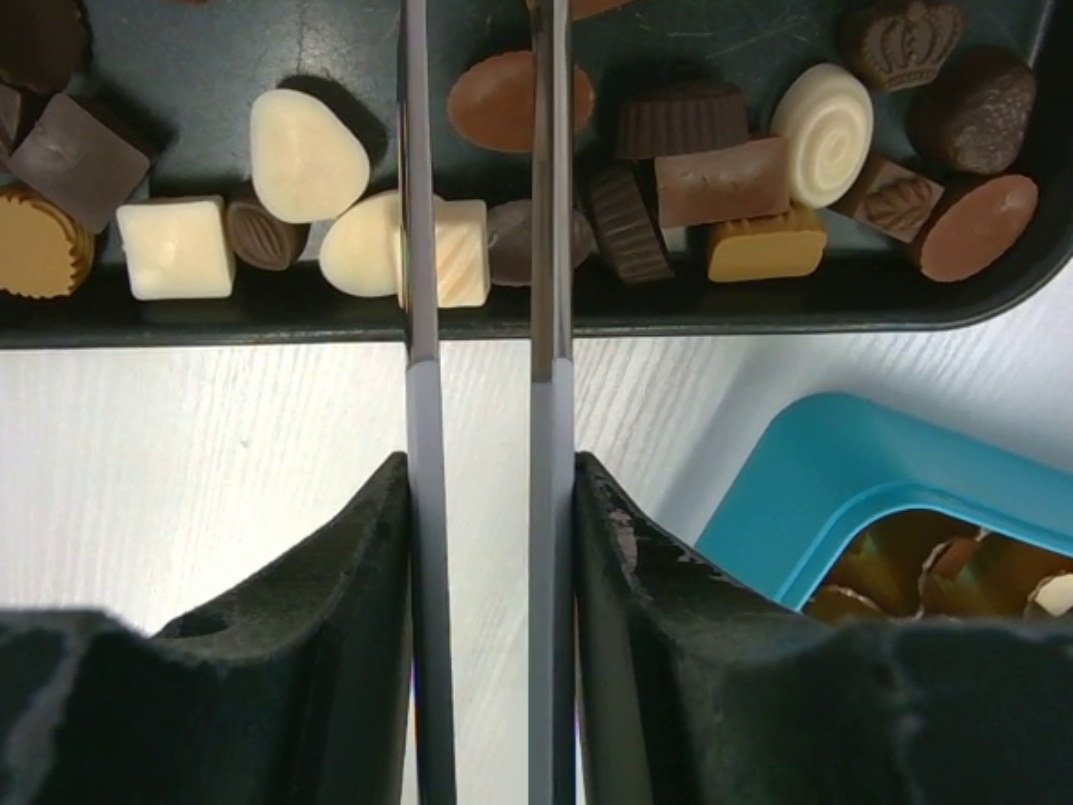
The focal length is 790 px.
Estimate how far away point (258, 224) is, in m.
0.214
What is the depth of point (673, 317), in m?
0.224
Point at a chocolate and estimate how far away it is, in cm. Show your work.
Pixel: (967, 118)
Opposite edges: (952, 166), (992, 48)
Span in pixels = sqrt((992 - 952)^2 + (166 - 48)^2) = 125 px
Actual span: about 3.3 cm
Depth = focal length * actual span / span in pixels = 790 * 3.3 / 125 = 20.9 cm
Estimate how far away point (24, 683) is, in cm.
3.3
